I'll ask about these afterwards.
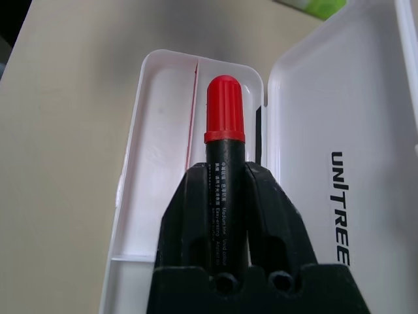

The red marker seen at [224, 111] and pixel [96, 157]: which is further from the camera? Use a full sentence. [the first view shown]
As for the red marker seen at [224, 111] and pixel [96, 157], the farther away is pixel [96, 157].
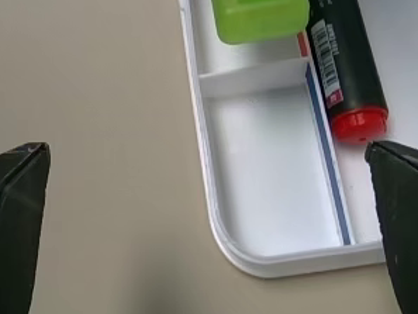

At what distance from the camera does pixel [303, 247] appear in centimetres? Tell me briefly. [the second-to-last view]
The photo places pixel [303, 247] at a depth of 7.4 cm.
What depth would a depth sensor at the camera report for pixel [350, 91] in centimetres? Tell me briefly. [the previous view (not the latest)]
Pixel [350, 91] is at a depth of 12.5 cm.
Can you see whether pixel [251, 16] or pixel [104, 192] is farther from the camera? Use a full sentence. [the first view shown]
Comparing pixel [251, 16] with pixel [104, 192], the object at greater depth is pixel [251, 16].
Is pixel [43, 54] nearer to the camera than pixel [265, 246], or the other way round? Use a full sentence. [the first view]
Of pixel [265, 246] and pixel [43, 54], the lower depth value goes to pixel [265, 246].
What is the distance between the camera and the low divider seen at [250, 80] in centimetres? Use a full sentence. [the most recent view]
The range from the camera to the low divider seen at [250, 80] is 18.1 cm.
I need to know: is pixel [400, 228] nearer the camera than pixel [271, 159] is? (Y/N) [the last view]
Y.
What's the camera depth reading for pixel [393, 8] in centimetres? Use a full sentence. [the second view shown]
Relative to the camera, pixel [393, 8] sits at a depth of 19.1 cm.
